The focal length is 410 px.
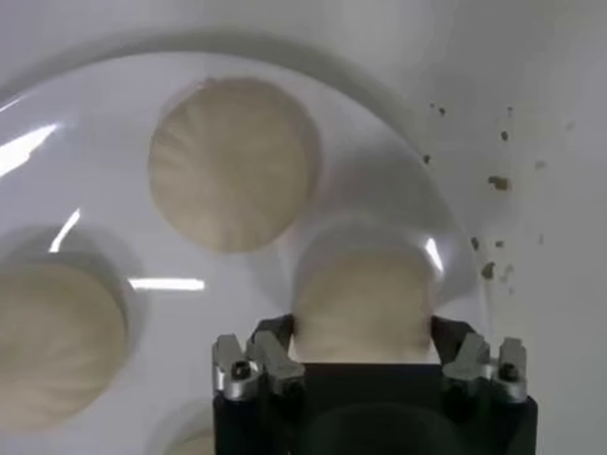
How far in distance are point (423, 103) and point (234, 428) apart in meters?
0.201

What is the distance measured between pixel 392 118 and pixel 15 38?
20.7cm

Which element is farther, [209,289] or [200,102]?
[209,289]

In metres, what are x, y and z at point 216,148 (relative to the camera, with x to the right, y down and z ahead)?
(-0.041, -0.038, 0.201)

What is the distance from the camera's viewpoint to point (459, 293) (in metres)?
0.226

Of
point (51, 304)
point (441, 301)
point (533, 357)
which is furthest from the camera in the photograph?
point (533, 357)

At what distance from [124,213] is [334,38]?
15.3 cm

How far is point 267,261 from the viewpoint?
237mm

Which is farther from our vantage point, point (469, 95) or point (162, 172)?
point (469, 95)

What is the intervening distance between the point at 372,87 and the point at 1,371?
0.769 feet

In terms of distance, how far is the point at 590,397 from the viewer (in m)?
0.260

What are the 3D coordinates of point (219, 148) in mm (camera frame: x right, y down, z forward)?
(-40, -38, 201)

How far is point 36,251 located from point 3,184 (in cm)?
3.7

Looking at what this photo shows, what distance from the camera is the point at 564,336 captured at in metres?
0.256

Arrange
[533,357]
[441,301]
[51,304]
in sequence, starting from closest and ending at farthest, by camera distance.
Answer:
[51,304], [441,301], [533,357]

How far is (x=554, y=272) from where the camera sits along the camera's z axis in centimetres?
25.2

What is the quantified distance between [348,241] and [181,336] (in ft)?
0.361

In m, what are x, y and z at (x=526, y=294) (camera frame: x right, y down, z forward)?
(0.147, 0.044, 0.253)

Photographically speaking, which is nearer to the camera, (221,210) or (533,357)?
(221,210)

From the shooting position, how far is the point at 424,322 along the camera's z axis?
0.222 m

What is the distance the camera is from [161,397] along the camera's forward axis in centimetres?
24.0

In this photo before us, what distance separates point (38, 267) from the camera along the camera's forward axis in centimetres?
21.7

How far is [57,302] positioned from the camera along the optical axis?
20.5 cm
